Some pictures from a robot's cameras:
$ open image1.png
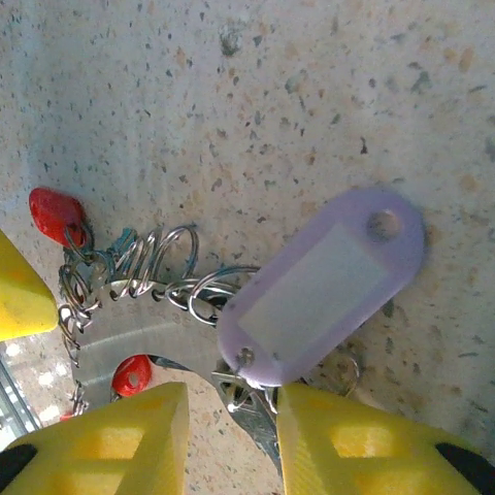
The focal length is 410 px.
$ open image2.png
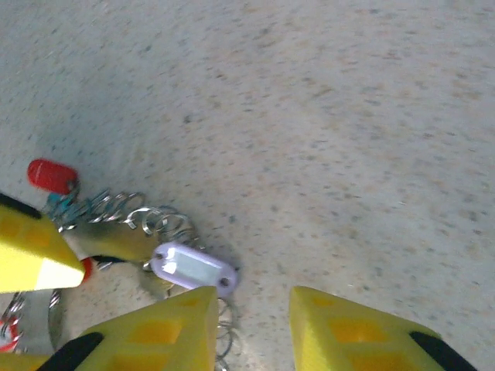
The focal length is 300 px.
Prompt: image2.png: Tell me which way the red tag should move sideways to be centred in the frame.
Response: Right

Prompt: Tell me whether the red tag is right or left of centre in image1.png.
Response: Left

